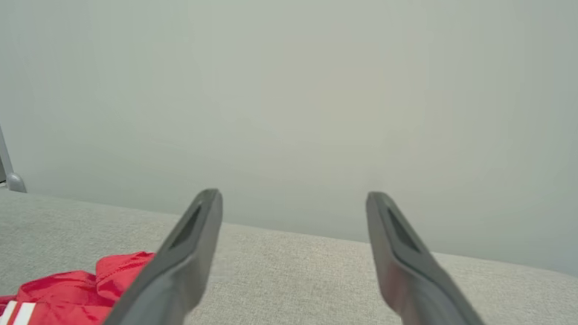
What's the straight distance from pixel <312, 271> over to pixel <115, 271>, in mm?
Answer: 190 mm
For this image, determine the depth of pixel <220, 28>. Measure in mm.
Answer: 568 mm
How far apart are pixel <69, 3> and pixel <320, 117> in real space, point to point, in mm?
Answer: 475 mm
What is the distance between the camera and pixel <320, 117>, in mm?
Answer: 584 mm
